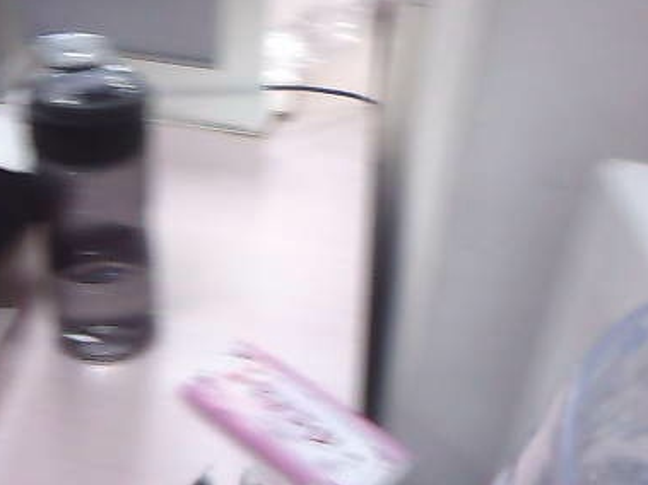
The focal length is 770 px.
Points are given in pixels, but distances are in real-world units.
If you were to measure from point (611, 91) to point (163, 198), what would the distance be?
0.396 metres

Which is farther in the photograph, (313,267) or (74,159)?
(313,267)

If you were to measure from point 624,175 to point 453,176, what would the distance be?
97 mm

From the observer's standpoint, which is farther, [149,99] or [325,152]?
[325,152]

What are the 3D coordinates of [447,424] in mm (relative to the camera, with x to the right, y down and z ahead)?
(83, 123, 539)

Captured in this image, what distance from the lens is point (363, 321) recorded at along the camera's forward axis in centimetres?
56.7

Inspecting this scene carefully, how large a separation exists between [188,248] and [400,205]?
21.6 centimetres

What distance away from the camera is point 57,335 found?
51.0 centimetres

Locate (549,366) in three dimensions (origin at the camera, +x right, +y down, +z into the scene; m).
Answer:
(0.121, 0.066, 0.430)

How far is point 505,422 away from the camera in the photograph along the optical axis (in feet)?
1.717

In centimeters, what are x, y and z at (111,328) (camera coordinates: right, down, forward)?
(-13.5, 5.5, 49.6)

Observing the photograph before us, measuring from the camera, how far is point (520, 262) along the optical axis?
0.453m

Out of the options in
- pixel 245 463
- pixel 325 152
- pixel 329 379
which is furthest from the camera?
pixel 325 152

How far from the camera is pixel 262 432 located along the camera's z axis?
0.464m

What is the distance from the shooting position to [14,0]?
0.689 meters

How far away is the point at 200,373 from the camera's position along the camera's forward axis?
0.497m

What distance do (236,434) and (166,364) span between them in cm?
7.5

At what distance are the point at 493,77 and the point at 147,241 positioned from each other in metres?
0.230

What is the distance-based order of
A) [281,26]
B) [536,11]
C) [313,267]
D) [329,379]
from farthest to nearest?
[281,26] > [313,267] > [329,379] > [536,11]

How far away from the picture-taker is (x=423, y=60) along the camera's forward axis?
2.270ft

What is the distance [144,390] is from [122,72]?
0.655 feet

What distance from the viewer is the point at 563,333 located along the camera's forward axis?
0.410 metres

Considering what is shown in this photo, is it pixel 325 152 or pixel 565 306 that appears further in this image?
pixel 325 152
